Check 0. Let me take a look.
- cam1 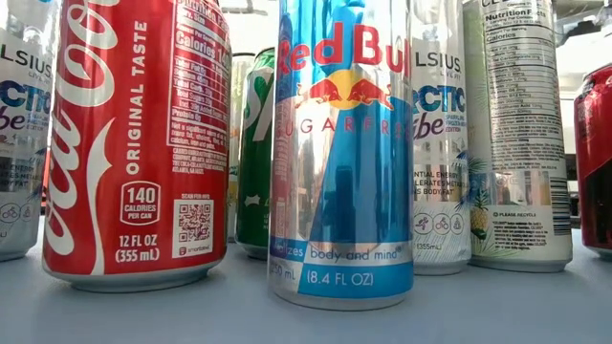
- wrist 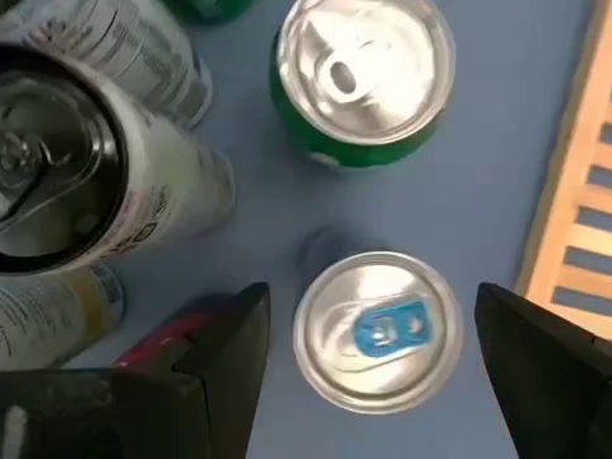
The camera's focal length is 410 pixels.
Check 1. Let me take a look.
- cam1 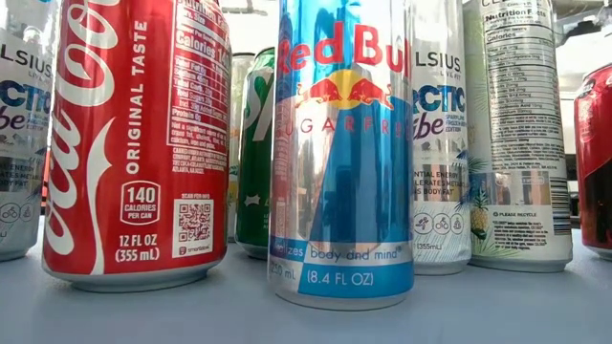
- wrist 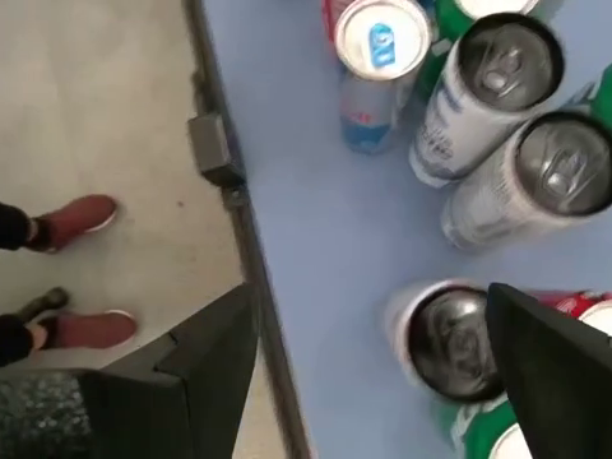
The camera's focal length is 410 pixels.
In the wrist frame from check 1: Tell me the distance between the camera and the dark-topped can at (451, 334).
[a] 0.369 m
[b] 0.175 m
b
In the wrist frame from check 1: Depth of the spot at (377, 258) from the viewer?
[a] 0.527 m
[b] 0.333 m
b
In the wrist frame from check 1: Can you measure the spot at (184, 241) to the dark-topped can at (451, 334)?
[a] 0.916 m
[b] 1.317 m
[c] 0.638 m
a
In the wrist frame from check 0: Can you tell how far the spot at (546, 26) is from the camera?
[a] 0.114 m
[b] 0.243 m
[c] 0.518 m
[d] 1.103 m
b
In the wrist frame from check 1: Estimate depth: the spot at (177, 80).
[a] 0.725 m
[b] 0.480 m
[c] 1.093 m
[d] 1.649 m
c
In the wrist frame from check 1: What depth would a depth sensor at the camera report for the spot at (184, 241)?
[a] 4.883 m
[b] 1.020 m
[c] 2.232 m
b
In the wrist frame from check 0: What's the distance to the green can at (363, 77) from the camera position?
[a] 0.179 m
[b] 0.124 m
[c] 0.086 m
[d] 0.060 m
b
